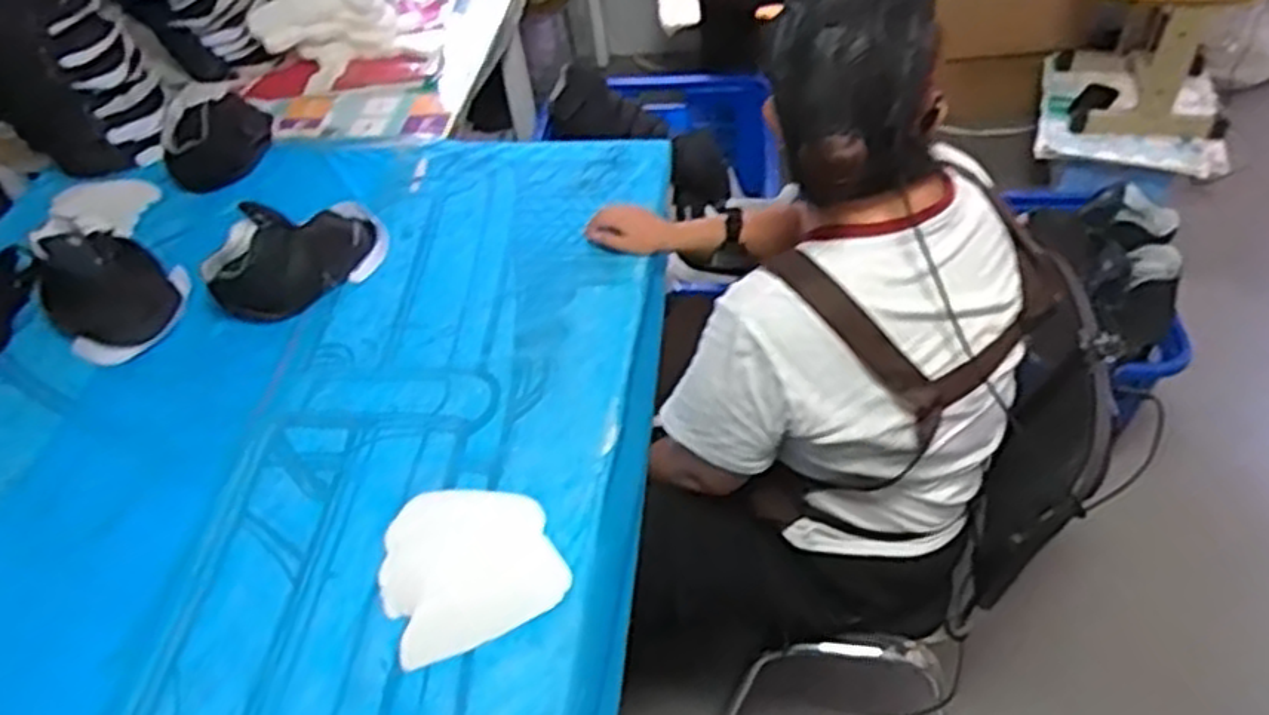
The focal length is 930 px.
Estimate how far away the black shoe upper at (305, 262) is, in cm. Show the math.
Endpoints: (202, 263), (381, 263)
Physical size ≈ 27.4 cm
Size in pixels = 381 - 202 = 179 px
Depth = focal length · physical size / size in pixels = 930 · 27.4 / 179 = 142.4 cm
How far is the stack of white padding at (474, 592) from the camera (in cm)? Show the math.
Endpoints: (381, 605), (553, 542)
Physical size ≈ 21.3 cm
Size in pixels = √((553 - 381)² + (605 - 542)²) = 183 px
Depth = focal length · physical size / size in pixels = 930 · 21.3 / 183 = 108.2 cm
